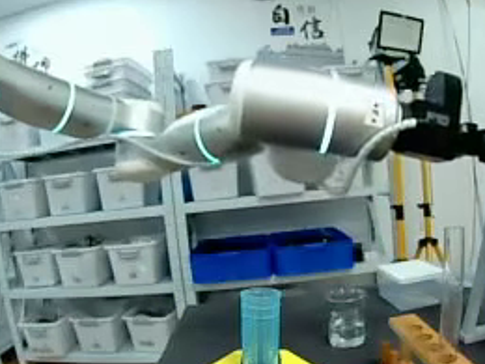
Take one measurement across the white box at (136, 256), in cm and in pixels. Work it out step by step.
Actual size ≈ 24.5 cm
Edge pixels: (134, 237), (139, 282)
Size in the image = sqrt((139 - 134)^2 + (282 - 237)^2) = 45 px
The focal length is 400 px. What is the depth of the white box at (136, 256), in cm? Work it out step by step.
Distance = focal length * actual size / size in the image = 400 * 24.5 / 45 = 217.8 cm
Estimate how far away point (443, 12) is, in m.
2.510
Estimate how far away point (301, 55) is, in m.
2.512
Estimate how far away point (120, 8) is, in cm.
247.6
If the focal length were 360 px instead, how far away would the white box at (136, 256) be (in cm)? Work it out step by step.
Distance = focal length * actual size / size in the image = 360 * 24.5 / 45 = 196.0 cm
